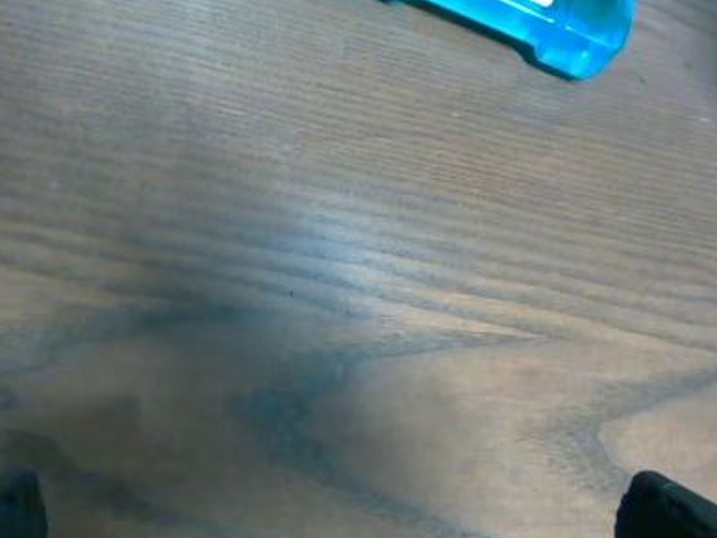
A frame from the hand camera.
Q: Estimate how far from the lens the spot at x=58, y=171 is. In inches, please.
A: 7.5 in.
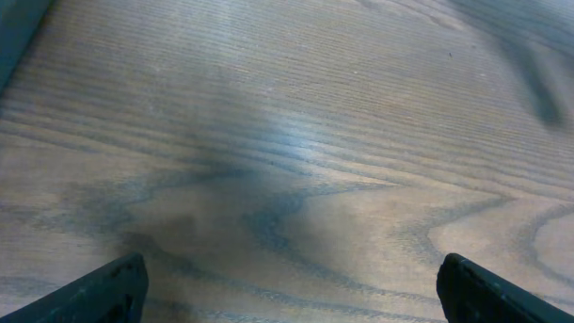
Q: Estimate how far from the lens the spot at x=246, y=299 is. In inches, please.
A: 6.6 in.
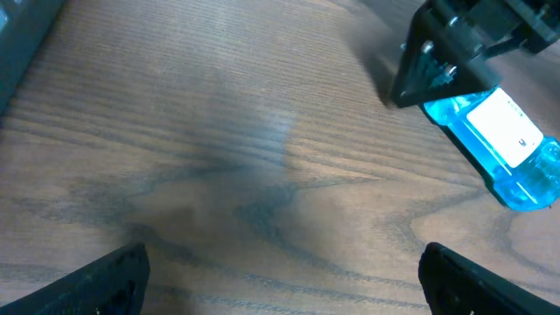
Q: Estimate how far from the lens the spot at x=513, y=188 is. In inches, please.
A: 9.3 in.
